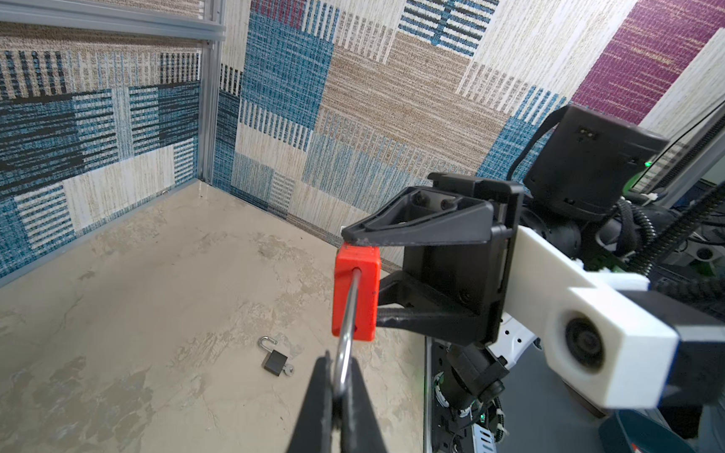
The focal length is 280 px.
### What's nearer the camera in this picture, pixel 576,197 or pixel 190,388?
pixel 576,197

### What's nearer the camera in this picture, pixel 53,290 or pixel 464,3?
pixel 53,290

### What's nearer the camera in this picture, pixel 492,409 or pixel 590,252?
pixel 590,252

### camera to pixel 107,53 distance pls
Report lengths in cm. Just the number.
44.8

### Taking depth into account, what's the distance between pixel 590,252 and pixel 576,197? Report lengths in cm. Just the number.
8.0

